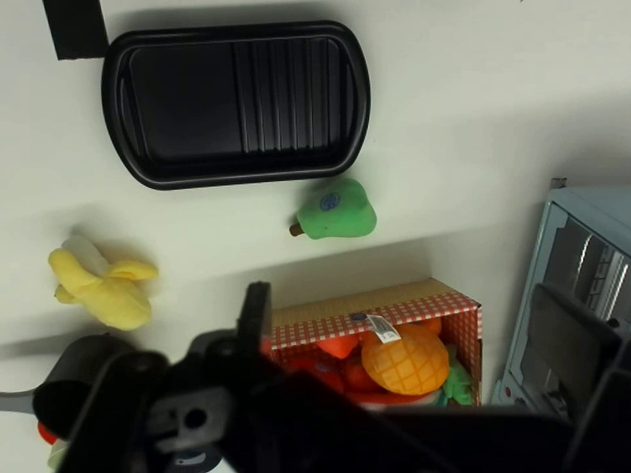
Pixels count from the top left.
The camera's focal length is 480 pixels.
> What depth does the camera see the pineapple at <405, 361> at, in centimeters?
~51.0 centimeters.
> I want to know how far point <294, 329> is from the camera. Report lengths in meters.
~0.548 meters.
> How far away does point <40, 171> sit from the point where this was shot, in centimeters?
~49.6 centimeters.
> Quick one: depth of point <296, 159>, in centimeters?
~51.5 centimeters.
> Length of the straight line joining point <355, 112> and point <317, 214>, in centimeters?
~11.2 centimeters.
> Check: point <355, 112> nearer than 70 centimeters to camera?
Yes.
